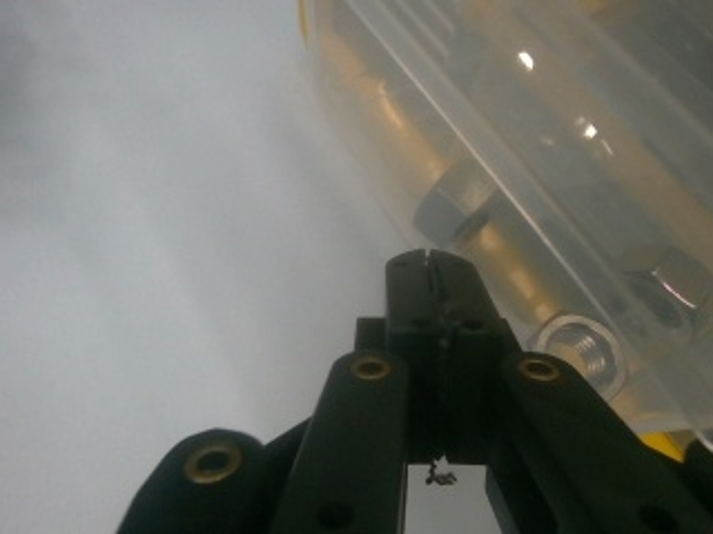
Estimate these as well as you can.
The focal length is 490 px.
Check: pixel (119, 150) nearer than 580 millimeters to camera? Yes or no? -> Yes.
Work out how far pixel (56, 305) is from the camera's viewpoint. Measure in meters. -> Approximately 0.238 meters.
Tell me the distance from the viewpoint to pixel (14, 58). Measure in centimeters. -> Approximately 30.0 centimeters.
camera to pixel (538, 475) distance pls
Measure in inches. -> Approximately 2.4 inches.
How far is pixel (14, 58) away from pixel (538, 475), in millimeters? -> Approximately 365 millimeters.
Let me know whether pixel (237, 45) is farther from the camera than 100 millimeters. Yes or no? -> Yes.
